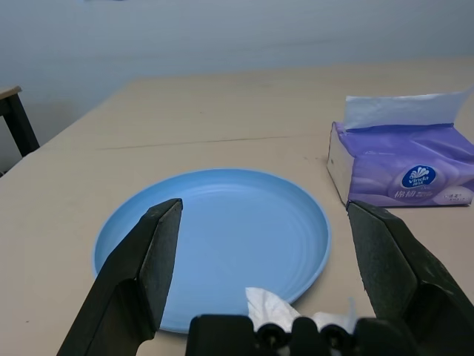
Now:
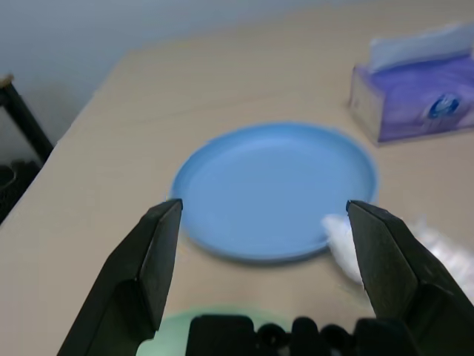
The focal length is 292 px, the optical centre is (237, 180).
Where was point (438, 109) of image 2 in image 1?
[413, 177]
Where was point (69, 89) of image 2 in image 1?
[76, 109]
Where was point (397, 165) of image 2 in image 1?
hidden
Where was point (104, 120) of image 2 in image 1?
[82, 141]
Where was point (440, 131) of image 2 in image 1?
[415, 203]
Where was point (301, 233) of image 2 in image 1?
[231, 298]
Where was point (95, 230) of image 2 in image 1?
[11, 255]
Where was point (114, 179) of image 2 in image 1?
[60, 202]
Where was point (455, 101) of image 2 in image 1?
[432, 171]
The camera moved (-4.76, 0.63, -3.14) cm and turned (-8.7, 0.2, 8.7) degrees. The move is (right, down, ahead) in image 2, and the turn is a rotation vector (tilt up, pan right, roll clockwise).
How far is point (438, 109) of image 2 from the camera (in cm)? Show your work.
Same point in image 1: (413, 177)
Lens distortion: small
Without the rotation = (413, 177) rotated by (8.7, -0.2, -8.7) degrees = (409, 105)
Disparity in x = 409 − 438 = -29 px
Pixels from centre = 409 − 237 = 172 px
Depth = (focal length × move right − pixels from centre × move ahead) ÷ disparity = (292 × (-4.76) − 172 × (-3.14)) ÷ (-29) = (-1389.92 − (-540.08)) ÷ (-29) = -849.84 ÷ (-29) = 29.3 cm
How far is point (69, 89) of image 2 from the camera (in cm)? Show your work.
Same point in image 1: (76, 109)
Lens distortion: small
Without the rotation = (76, 109) rotated by (8.7, -0.2, -8.7) degrees = (55, 87)
Disparity in x = 55 − 69 = -14 px
Pixels from centre = 55 − 237 = -182 px
Depth = (focal length × move right − pixels from centre × move ahead) ÷ disparity = (292 × (-4.76) − (-182) × (-3.14)) ÷ (-14) = (-1389.92 − 571.48) ÷ (-14) = -1961.4 ÷ (-14) = 140.1 cm
